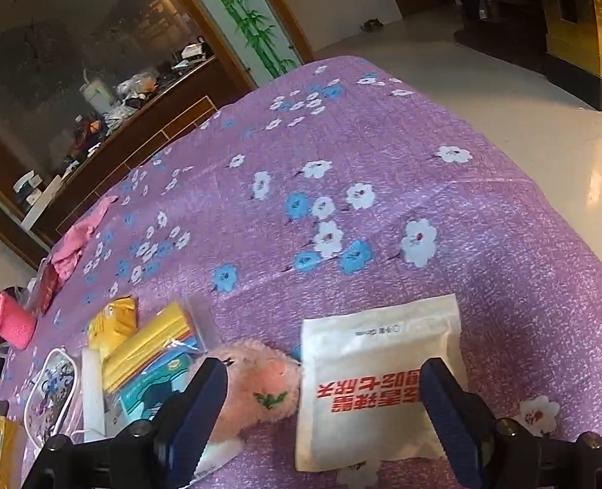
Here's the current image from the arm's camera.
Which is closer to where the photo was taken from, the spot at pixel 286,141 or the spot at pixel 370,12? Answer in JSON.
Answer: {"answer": "spot at pixel 286,141"}
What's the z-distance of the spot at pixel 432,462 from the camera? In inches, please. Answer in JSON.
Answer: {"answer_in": 3.7}
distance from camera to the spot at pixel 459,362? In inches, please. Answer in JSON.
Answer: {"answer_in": 4.4}
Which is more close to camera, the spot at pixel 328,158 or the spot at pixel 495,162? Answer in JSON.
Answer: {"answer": "spot at pixel 495,162"}
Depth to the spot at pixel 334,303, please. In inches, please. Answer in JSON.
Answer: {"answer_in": 6.7}
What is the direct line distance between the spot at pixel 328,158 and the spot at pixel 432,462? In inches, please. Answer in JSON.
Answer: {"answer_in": 8.4}
